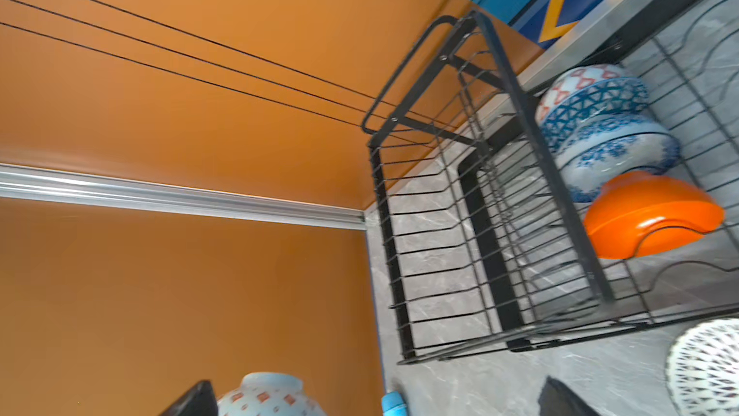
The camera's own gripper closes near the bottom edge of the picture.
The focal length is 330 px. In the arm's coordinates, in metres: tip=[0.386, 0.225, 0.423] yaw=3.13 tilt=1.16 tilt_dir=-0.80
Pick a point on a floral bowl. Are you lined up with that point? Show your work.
Floral bowl: pixel (617, 155)
Spot straight below the gripper: (733, 327)
Gap right in the image ≈ -0.045 m
Gap up in the image ≈ 0.154 m
Image right, in the arm's axes = (cos(yaw), sin(yaw)) = (cos(3.13), sin(3.13)) = (-1.000, 0.012)
Image up, in the arm's axes = (-sin(yaw), cos(yaw)) = (-0.012, -1.000)
Move = gap right * image right + gap up * image up = -0.045 * (-1.000, 0.012) + 0.154 * (-0.012, -1.000) = (0.043, -0.155) m
Target = tip + move = (0.386, 0.225) + (0.043, -0.155) = (0.429, 0.070) m
Distance to move = sqrt(0.043^2 + (-0.155)^2) = 0.161 m
Lined up (within 0.02 m)? 0.161 >= 0.02, so no
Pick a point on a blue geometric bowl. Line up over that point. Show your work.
Blue geometric bowl: pixel (592, 99)
Spot straight below the gripper: (733, 327)
Gap right in the image ≈ -0.049 m
Gap up in the image ≈ 0.209 m
Image right, in the arm's axes = (cos(yaw), sin(yaw)) = (cos(3.13), sin(3.13)) = (-1.000, 0.012)
Image up, in the arm's axes = (-sin(yaw), cos(yaw)) = (-0.012, -1.000)
Move = gap right * image right + gap up * image up = -0.049 * (-1.000, 0.012) + 0.209 * (-0.012, -1.000) = (0.046, -0.210) m
Target = tip + move = (0.386, 0.225) + (0.046, -0.210) = (0.432, 0.015) m
Distance to move = sqrt(0.046^2 + (-0.210)^2) = 0.215 m
Lined up to begin with (within 0.02 m)? 0.215 >= 0.02, so no
